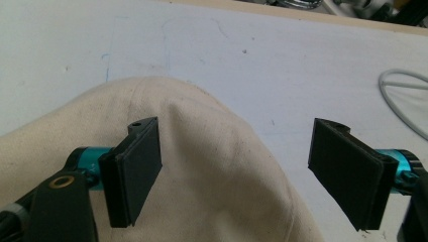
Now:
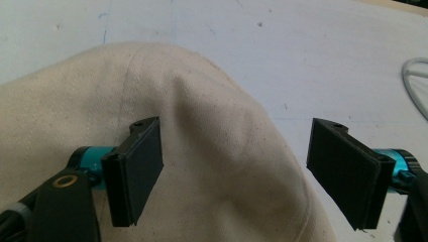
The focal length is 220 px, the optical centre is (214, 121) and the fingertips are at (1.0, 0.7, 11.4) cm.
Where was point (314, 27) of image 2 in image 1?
[294, 50]
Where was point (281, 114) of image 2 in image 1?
[268, 130]
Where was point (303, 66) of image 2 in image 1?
[286, 84]
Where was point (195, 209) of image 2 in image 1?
[195, 220]
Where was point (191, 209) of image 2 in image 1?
[191, 220]
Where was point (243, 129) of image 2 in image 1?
[230, 144]
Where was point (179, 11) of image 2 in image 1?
[171, 46]
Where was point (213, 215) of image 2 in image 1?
[211, 223]
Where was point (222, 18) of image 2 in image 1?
[210, 49]
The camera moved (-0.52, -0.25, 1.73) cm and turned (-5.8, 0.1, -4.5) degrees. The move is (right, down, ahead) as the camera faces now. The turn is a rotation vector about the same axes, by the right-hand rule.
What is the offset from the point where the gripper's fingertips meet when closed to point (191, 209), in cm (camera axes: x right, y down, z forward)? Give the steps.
Same point in image 1: (191, 220)
Lens distortion: small
With the camera's turn undone = (191, 220) rotated by (5.8, -0.1, 4.5) degrees = (185, 192)
Shift in y = 192 - 209 = -17 px
Pixels from centre = 192 - 121 = 71 px
Depth = (focal length · move down - pixels from centre · move ahead) / shift = (220 · (-0.25) - 71 · 1.73) / (-17) = (-55 - 122.83) / (-17) = -177.83 / (-17) = 10.5 cm
Right of the camera = (x - centre x) · depth / focal length = (191 - 214) · 10.5 / 220 = -1.1 cm
Down from the camera = (y - centre y) · depth / focal length = (209 - 121) · 10.5 / 220 = 4.2 cm
Offset = (right, down, depth) - fingertips = (-1.1, 4.2, 10.5) - (1.0, 0.7, 11.4) = (-2.1, 3.5, -0.9) cm
If I closed now, would that point be between the fingertips? no
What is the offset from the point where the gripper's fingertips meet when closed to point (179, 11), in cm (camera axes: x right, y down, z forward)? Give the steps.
Same point in image 1: (171, 46)
Lens distortion: small
With the camera's turn undone = (171, 46) rotated by (5.8, -0.1, 4.5) degrees = (176, 17)
Shift in y = 17 - 11 = 6 px, too small to triangulate
Estimated depth ≈ 20.8 cm
Right of the camera = (x - centre x) · depth / focal length = (179 - 214) · 20.8 / 220 = -3.3 cm
Down from the camera = (y - centre y) · depth / focal length = (11 - 121) · 20.8 / 220 = -10.4 cm
Offset = (right, down, depth) - fingertips = (-3.3, -10.4, 20.8) - (1.0, 0.7, 11.4) = (-4.3, -11.1, 9.4) cm
If I closed now, would that point be between the fingertips? no
